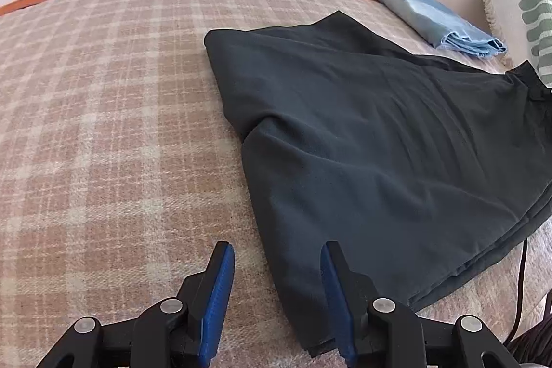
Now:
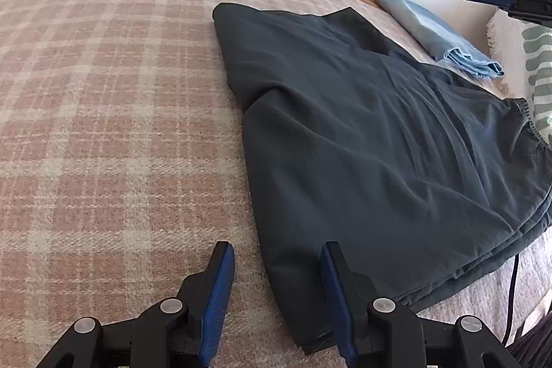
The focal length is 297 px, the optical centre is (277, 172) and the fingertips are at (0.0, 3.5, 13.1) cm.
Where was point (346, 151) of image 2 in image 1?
[341, 166]
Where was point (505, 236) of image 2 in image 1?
[509, 226]
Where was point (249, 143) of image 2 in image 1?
[250, 173]
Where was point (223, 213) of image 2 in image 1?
[231, 239]
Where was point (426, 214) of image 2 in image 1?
[424, 214]
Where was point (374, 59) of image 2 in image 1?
[367, 62]
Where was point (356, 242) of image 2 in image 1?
[356, 248]
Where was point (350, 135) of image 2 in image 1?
[345, 148]
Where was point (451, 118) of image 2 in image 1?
[450, 109]
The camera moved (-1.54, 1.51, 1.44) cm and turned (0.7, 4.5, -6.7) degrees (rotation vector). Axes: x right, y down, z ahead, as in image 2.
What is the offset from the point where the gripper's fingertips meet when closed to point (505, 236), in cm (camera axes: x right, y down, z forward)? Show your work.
Same point in image 1: (509, 226)
Lens distortion: too large to triangulate
Depth by eye ≈ 16.9 cm
Right of the camera ≈ 17.0 cm
Down from the camera ≈ 4.8 cm
Offset = (right, down, depth) - fingertips = (17.0, 4.8, 16.9) - (0.0, 3.5, 13.1) = (17.0, 1.3, 3.8) cm
Is that point where the fingertips would close? no
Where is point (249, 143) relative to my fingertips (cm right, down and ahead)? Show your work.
Same point in image 1: (250, 173)
Lens distortion: small
Without the rotation = (250, 173) rotated by (-0.7, -4.5, 6.7) degrees = (226, 172)
Disparity in y = 172 - 143 = 29 px
Pixels from centre = 172 - 172 = 0 px
Depth = (focal length × move down - pixels from centre × move ahead) / disparity = (297 × 1.51 - 0 × 1.44) / 29 = (448.47 - 0) / 29 = 448.47 / 29 = 15.5 cm
Right of the camera = (x - centre x) × depth / focal length = (249 - 277) × 15.5 / 297 = -1.5 cm
Down from the camera = (y - centre y) × depth / focal length = (143 - 172) × 15.5 / 297 = -1.5 cm
Offset = (right, down, depth) - fingertips = (-1.5, -1.5, 15.5) - (0.0, 3.5, 13.1) = (-1.5, -5.0, 2.4) cm
Is that point where the fingertips would close? no
